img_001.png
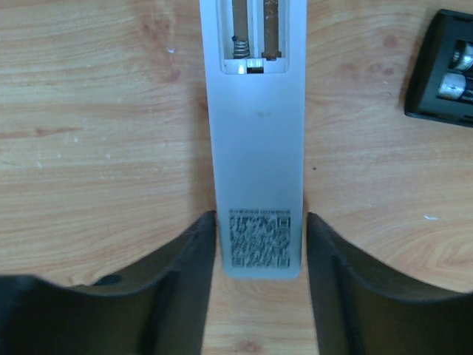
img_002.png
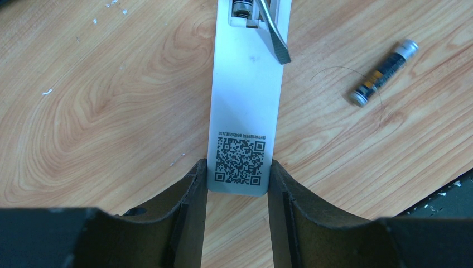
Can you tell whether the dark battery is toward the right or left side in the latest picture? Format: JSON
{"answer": "right"}
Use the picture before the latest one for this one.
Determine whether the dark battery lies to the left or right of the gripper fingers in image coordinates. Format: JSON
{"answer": "right"}
